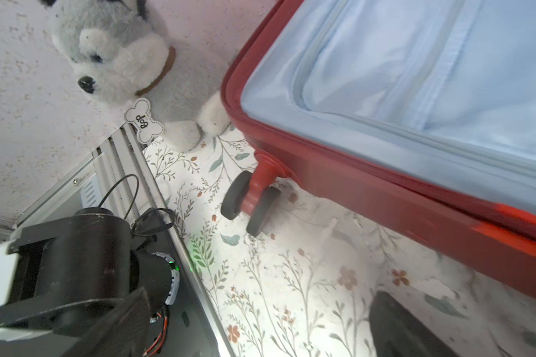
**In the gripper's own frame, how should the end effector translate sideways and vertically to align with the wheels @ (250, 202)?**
Left: 1.3 cm, down: 5.4 cm.

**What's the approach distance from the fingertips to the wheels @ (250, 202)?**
~15.3 cm.

